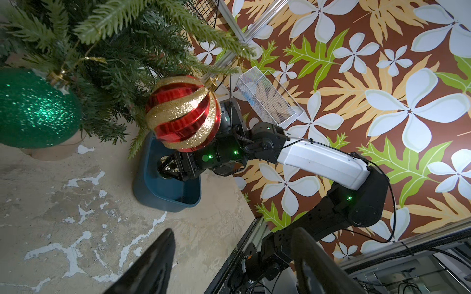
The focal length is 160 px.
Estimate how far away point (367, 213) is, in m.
0.328
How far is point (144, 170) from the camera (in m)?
0.351
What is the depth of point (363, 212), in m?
0.329
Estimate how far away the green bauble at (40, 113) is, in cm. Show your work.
Actual span ≈ 5.0 cm
Opposite edges: (40, 77), (40, 147)
Span in the image = 147 - 77 = 70 px
Depth = focal length · actual span / span in the image = 160 · 5.0 / 70 = 11.4 cm
